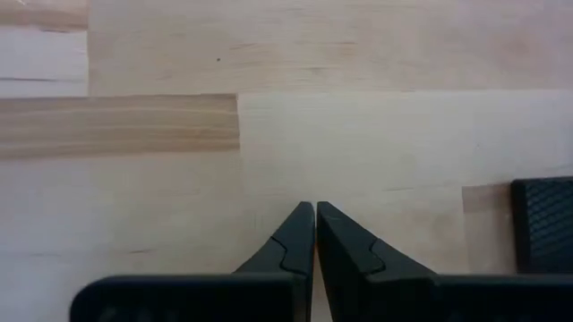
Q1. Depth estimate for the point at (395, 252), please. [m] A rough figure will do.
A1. 0.07 meters

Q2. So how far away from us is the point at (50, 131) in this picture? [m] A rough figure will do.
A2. 0.10 meters

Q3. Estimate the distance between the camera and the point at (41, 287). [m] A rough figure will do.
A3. 0.09 meters

